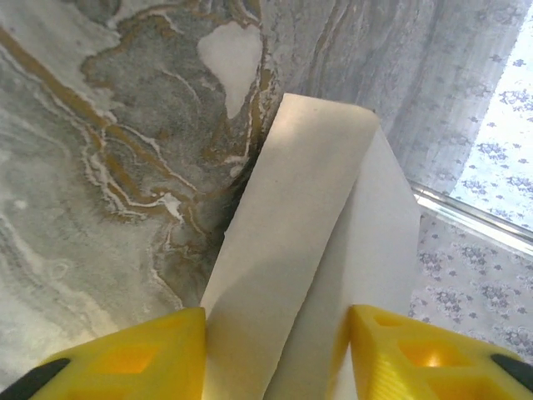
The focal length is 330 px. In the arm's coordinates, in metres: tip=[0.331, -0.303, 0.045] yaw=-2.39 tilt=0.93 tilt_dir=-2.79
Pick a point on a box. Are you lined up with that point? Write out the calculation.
Box: pixel (308, 242)
Going straight down, the gripper lands at: (275, 323)
Gap right in the picture: about 0.012 m
Gap up in the picture: about 0.026 m
Picture right, in the arm's axes = (cos(yaw), sin(yaw)) = (cos(-2.39), sin(-2.39)) = (-0.731, -0.683)
Picture up, in the arm's axes = (-sin(yaw), cos(yaw)) = (0.683, -0.731)
Move = gap right * picture right + gap up * picture up = 0.012 * (-0.731, -0.683) + 0.026 * (0.683, -0.731) = (0.009, -0.027) m
Goal = tip + move = (0.331, -0.303) + (0.009, -0.027) = (0.340, -0.330) m
Distance to move = sqrt(0.009^2 + (-0.027)^2) = 0.028 m
Lined up (within 0.02 m)? 0.028 >= 0.02, so no
